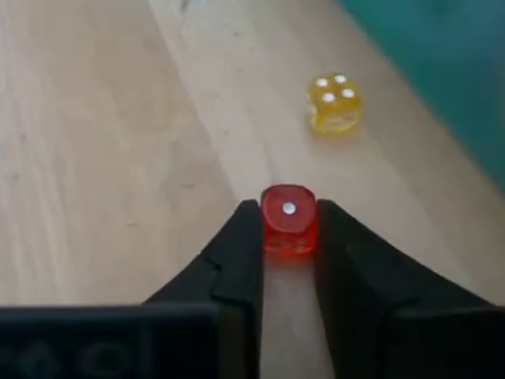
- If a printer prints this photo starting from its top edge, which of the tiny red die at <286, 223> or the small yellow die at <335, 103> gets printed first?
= the small yellow die
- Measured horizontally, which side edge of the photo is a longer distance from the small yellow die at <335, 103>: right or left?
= left
